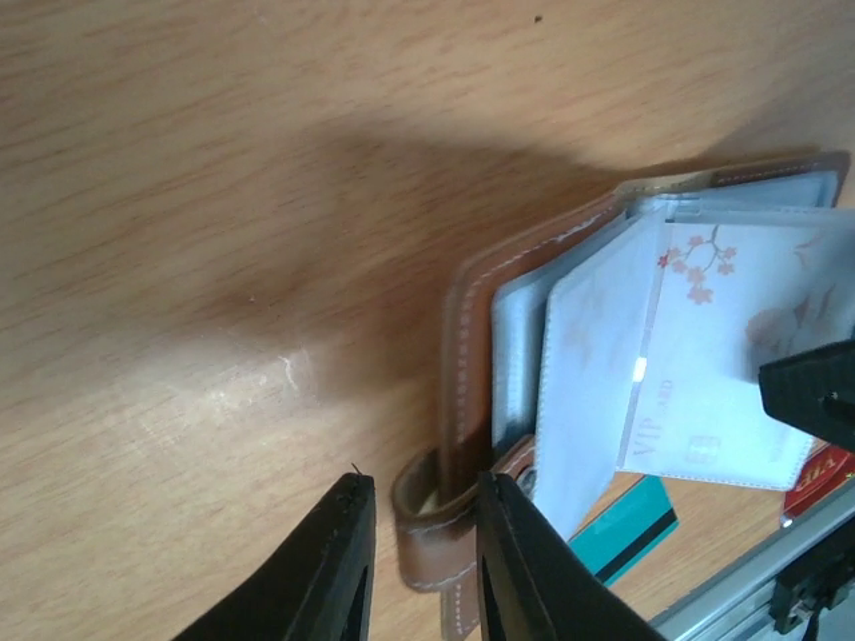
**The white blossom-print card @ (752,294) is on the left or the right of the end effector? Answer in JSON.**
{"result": "right"}

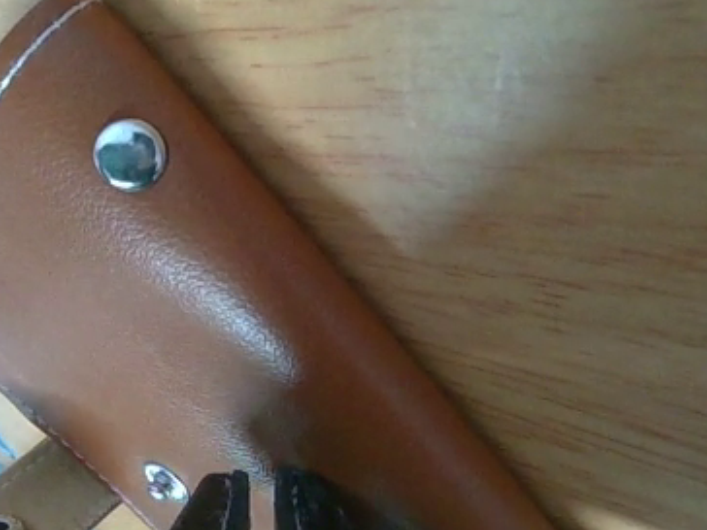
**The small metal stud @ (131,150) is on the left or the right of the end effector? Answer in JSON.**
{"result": "left"}

